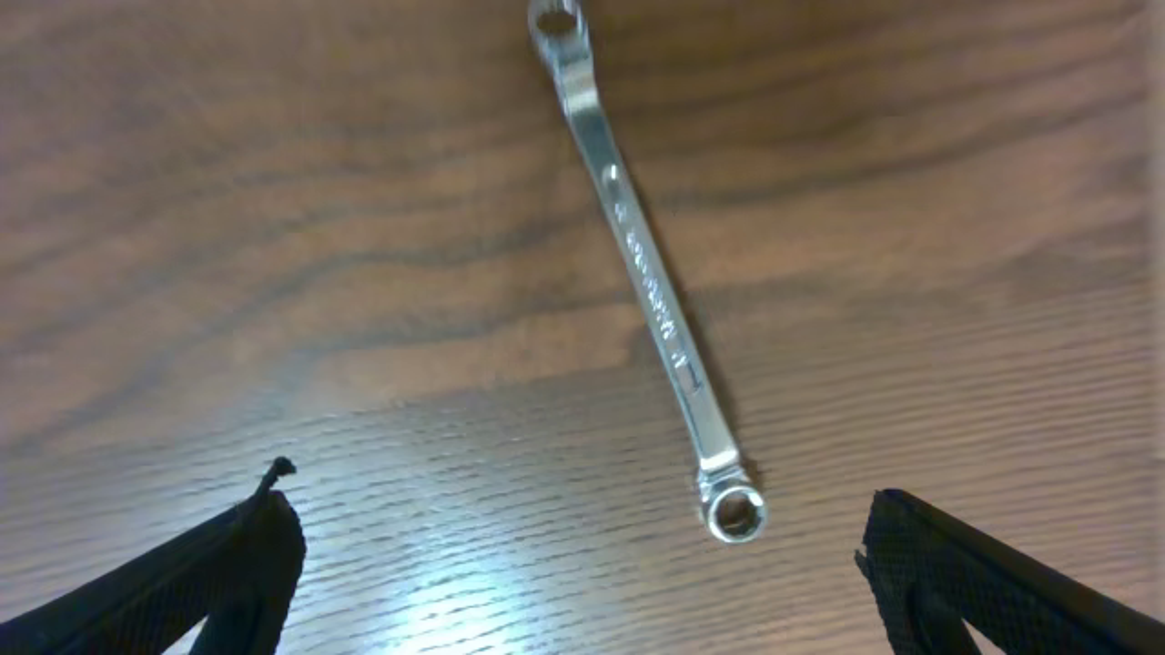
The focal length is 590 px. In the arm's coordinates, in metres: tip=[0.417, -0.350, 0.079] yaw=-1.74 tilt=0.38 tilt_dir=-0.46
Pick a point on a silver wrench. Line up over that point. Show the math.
Silver wrench: pixel (734, 510)
Where the gripper would land: (546, 421)
Error right in the picture ≈ 0.057 m
Error up in the picture ≈ -0.028 m
Picture right, in the arm's axes = (cos(yaw), sin(yaw)) = (cos(-1.74), sin(-1.74)) = (-0.168, -0.986)
Picture up, in the arm's axes = (-sin(yaw), cos(yaw)) = (0.986, -0.168)
Move = error right × picture right + error up × picture up = 0.057 × (-0.168, -0.986) + (-0.028) × (0.986, -0.168) = (-0.037, -0.051) m
New position = tip + move = (0.417, -0.350) + (-0.037, -0.051) = (0.380, -0.401) m
Distance to move = √((-0.037)² + (-0.051)²) = 0.063 m
Lined up before the move (within 0.02 m)? 0.063 ≥ 0.02, so no
